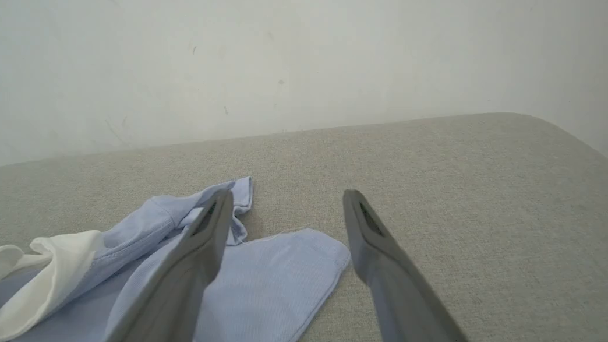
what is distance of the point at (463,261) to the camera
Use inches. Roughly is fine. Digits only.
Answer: 9
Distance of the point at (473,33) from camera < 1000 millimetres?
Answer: yes
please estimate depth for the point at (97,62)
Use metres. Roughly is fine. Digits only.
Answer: 0.51
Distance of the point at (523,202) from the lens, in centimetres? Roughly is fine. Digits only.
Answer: 29
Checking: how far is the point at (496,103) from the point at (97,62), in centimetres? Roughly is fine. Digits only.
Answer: 79
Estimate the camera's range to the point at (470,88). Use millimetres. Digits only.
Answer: 578
